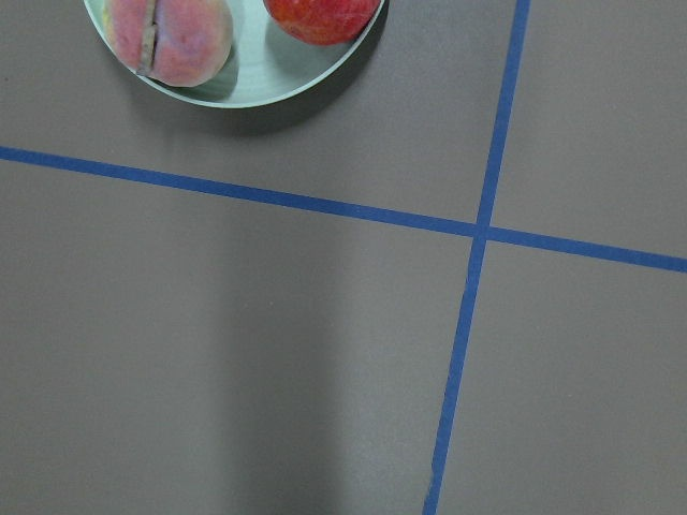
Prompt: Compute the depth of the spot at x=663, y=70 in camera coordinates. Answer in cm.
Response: 35

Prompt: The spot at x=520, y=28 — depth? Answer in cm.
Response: 36

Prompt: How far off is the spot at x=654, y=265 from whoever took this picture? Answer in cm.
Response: 36

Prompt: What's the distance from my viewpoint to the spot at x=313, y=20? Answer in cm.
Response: 31

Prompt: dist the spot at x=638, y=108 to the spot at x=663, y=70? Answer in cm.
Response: 3

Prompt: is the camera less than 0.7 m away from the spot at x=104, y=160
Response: Yep

